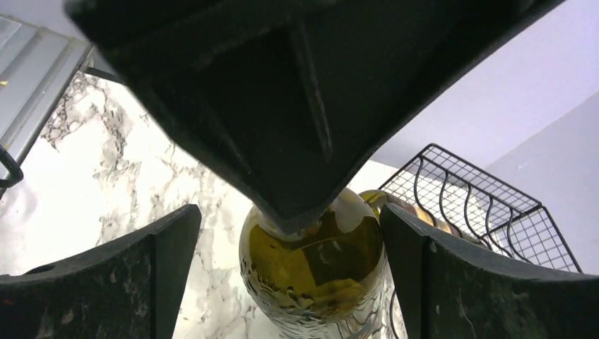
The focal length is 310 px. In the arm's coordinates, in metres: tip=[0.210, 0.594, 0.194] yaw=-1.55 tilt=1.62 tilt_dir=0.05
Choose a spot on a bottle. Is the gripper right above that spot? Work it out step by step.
Bottle: pixel (313, 271)
Going straight down, the gripper lands at: (196, 314)
Gap right in the image ≈ 0.004 m
Gap up in the image ≈ -0.036 m (measured in the arm's xy plane; from this camera angle, the point appears above the landing spot)
Image right, in the arm's axes = (cos(yaw), sin(yaw)) = (cos(-1.55), sin(-1.55)) = (0.021, -1.000)
Image up, in the arm's axes = (-sin(yaw), cos(yaw)) = (1.000, 0.021)
Move = gap right * image right + gap up * image up = 0.004 * (0.021, -1.000) + (-0.036) * (1.000, 0.021) = (-0.036, -0.005) m
New position = tip + move = (0.210, 0.594) + (-0.036, -0.005) = (0.174, 0.589) m
Distance to move = sqrt((-0.036)^2 + (-0.005)^2) = 0.036 m
Lined up (within 0.02 m)? 0.036 >= 0.02, so no
